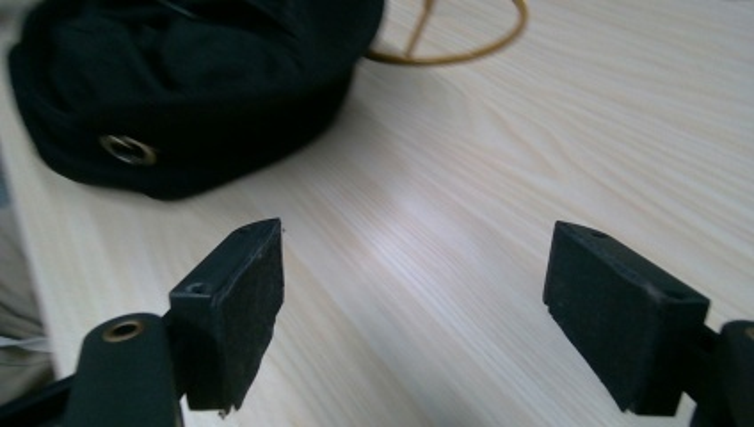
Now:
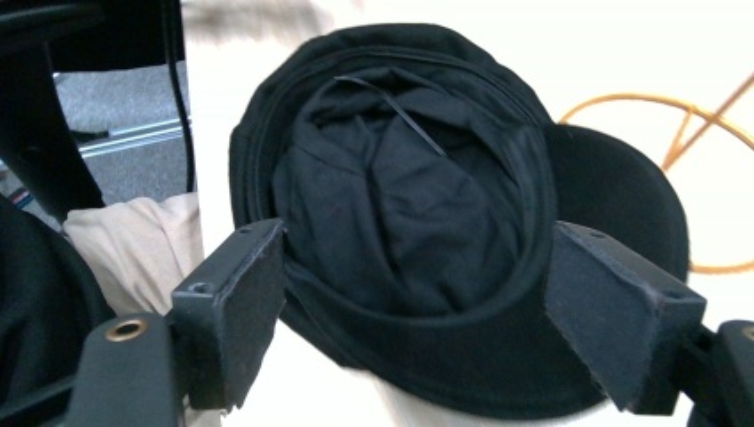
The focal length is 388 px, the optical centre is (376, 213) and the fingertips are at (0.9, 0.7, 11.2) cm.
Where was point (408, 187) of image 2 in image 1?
[192, 54]
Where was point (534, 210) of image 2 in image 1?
[311, 53]
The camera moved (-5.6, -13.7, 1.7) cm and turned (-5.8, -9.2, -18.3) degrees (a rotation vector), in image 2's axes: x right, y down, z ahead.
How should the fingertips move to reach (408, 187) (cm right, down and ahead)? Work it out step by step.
Same point in image 1: (192, 54)
Lens distortion: small
Corrected for the turn = (192, 54) rotated by (5.8, 9.2, 18.3) degrees = (319, -25)
Parallax in y = -25 − 187 = -212 px
Pixels from centre = -25 − 213 = -238 px
Depth = (focal length × move down − pixels from centre × move ahead) ÷ parallax = (388 × (-13.7) − (-238) × 1.7) ÷ (-212) = (-5315.6 − (-404.6)) ÷ (-212) = -4911 ÷ (-212) = 23.2 cm
Right of the camera = (x − centre x) × depth ÷ focal length = (408 − 376) × 23.2 ÷ 388 = 1.9 cm
Down from the camera = (y − centre y) × depth ÷ focal length = (187 − 213) × 23.2 ÷ 388 = -1.6 cm
From the fingertips = (right, down, depth) − fingertips = (1.9, -1.6, 23.2) − (0.9, 0.7, 11.2) = (1.0, -2.3, 12.0) cm
Between the fingers? no
